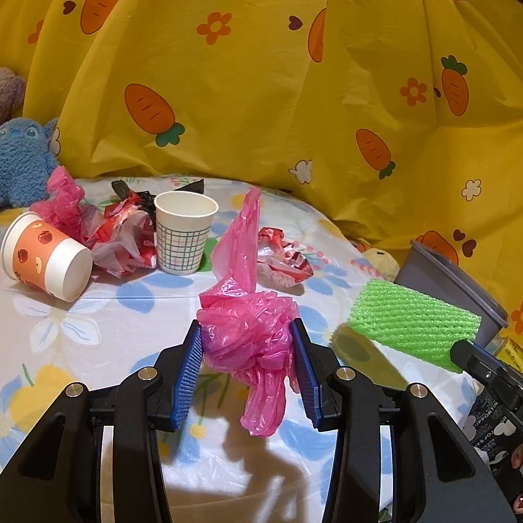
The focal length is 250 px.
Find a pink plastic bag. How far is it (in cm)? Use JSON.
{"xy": [246, 338], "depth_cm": 9.9}
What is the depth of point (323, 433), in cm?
15.8
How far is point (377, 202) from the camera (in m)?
0.67
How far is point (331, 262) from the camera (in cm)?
38.9
